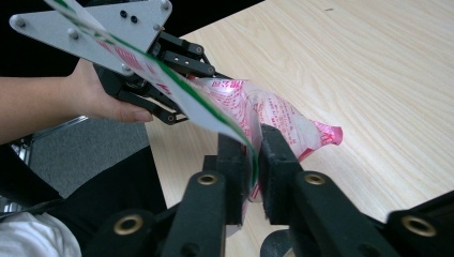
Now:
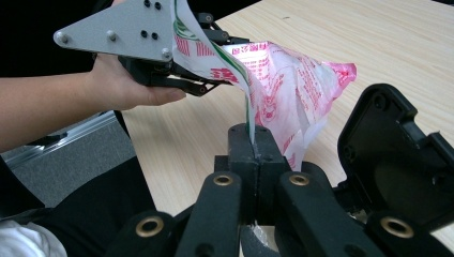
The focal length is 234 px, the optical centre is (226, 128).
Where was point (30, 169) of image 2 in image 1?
[53, 135]
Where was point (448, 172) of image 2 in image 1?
out of view
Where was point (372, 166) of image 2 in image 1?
out of view
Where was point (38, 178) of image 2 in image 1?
[59, 144]
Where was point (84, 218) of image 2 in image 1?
[96, 213]
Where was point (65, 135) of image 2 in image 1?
hidden
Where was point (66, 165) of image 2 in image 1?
[86, 135]
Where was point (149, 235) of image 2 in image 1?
on the gripper
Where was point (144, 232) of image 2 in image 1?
on the gripper
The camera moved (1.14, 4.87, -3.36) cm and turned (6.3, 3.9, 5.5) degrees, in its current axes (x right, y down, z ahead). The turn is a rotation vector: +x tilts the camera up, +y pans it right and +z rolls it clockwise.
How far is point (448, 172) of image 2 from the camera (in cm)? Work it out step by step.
In image 1: out of view, so can't triangulate
Depth ~ 9.3 cm
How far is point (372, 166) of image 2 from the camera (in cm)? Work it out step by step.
In image 1: out of view, so can't triangulate
Depth ~ 14.3 cm
